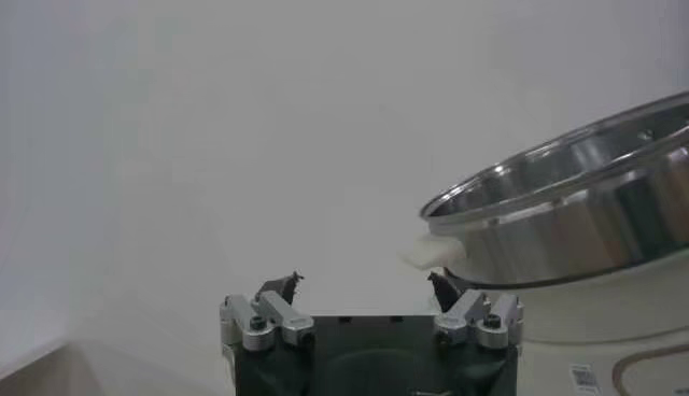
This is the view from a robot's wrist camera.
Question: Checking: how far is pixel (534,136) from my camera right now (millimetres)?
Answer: 680 millimetres

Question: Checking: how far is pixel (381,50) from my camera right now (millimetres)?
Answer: 654 millimetres

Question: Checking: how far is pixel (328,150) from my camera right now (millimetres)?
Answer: 661 millimetres

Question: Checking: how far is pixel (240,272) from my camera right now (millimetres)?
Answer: 668 millimetres

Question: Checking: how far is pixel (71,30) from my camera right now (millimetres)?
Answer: 619 millimetres

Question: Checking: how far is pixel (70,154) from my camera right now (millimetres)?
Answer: 635 millimetres

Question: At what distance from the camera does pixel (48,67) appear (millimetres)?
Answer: 621 millimetres

